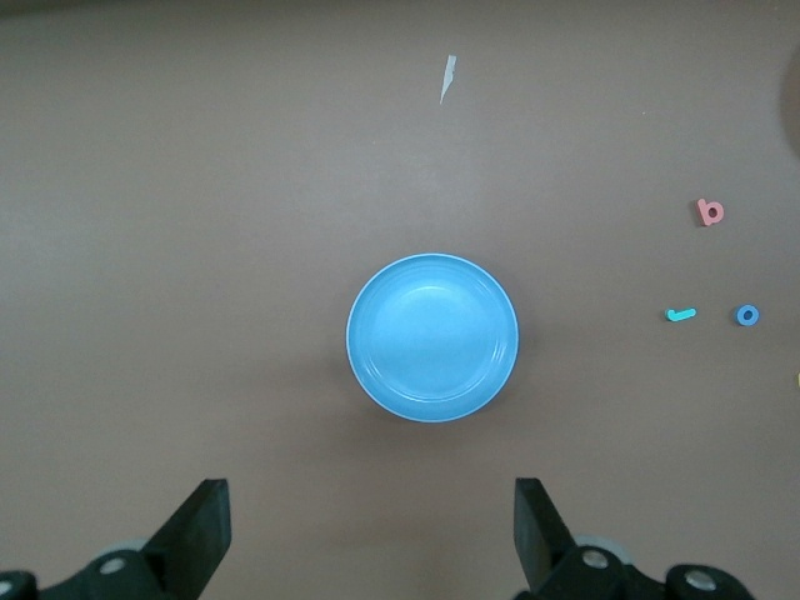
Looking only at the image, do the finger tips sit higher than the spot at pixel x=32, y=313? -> No.
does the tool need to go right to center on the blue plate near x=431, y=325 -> Yes
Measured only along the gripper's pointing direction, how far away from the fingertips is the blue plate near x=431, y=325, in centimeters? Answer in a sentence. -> Only counting the approach direction, the blue plate near x=431, y=325 is forward of the fingertip plane by 41.0 cm.
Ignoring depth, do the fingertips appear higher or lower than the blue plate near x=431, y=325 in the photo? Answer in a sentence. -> The fingertips are lower in the photo.
